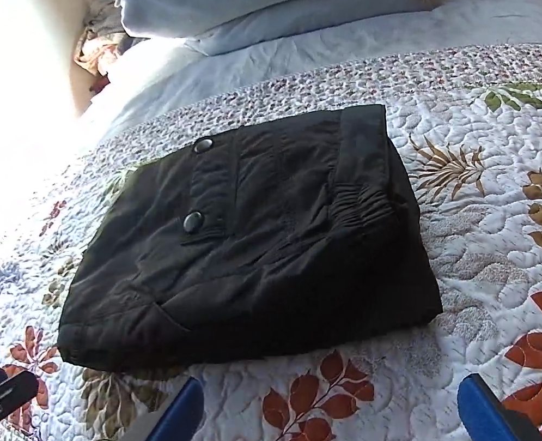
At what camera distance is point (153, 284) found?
0.220 m

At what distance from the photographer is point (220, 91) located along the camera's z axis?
2.125 feet

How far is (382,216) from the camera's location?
0.170 meters

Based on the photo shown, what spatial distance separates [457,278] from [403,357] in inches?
2.73

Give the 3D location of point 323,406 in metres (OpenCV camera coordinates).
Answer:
(0.030, 0.115, 0.184)

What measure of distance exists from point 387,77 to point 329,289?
0.397 metres

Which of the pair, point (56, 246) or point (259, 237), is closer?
point (259, 237)

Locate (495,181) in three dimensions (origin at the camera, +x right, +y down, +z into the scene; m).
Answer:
(0.193, -0.043, 0.246)

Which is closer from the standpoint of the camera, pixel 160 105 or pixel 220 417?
pixel 220 417

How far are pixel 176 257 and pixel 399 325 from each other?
0.161 metres

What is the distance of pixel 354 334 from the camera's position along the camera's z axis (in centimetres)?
19.4

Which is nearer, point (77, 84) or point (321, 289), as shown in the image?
point (321, 289)

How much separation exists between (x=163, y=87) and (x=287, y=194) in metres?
0.753

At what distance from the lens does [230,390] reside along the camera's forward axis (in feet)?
0.715

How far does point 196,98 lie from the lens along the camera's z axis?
2.192 ft

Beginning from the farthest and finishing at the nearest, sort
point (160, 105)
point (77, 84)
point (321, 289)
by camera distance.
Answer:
1. point (77, 84)
2. point (160, 105)
3. point (321, 289)

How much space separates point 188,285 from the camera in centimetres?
20.6

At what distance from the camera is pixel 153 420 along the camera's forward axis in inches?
3.32

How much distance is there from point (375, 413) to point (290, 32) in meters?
0.812

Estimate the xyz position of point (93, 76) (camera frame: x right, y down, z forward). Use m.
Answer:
(-1.058, -0.884, 1.646)

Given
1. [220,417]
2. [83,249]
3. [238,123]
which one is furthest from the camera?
[238,123]

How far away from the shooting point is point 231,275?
0.200 meters

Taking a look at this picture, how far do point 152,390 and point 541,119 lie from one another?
0.479m
